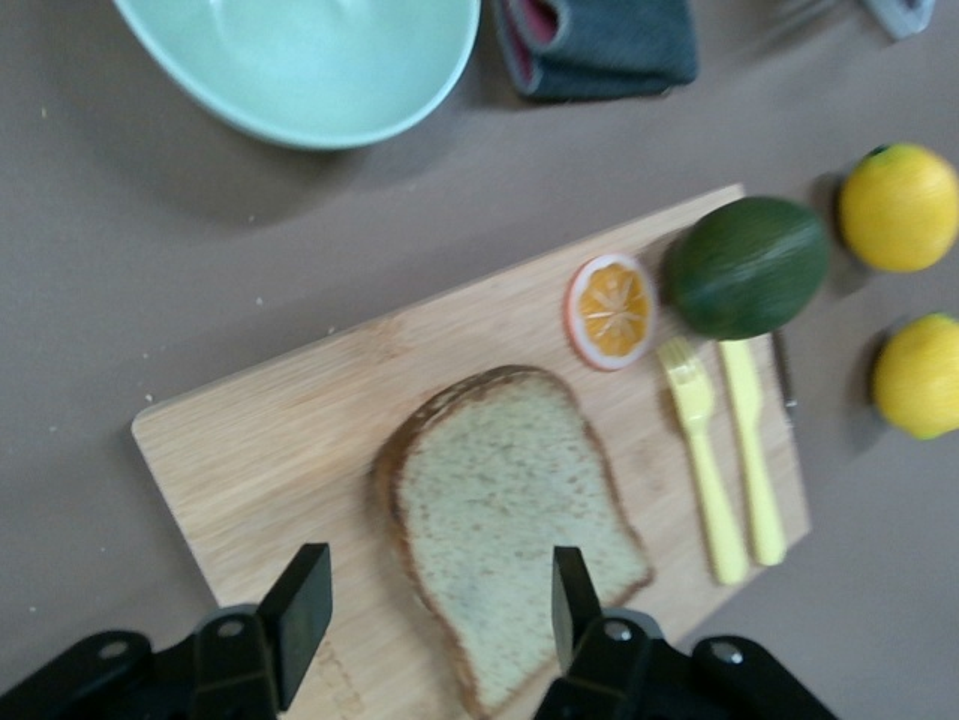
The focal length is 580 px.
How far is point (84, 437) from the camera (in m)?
0.210
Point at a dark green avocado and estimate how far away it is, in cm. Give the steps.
Pixel: (748, 269)
Edges: (684, 322), (814, 212)
Size in the image = √((814 - 684)² + (322 - 212)²) = 170 px
Actual size ≈ 8.2 cm
Distance from the camera = focal length × actual size / size in the image = 580 × 8.2 / 170 = 28.0 cm
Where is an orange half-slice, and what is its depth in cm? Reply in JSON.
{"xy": [613, 311], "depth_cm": 29.3}
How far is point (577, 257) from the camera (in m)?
0.287
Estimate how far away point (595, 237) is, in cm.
29.3
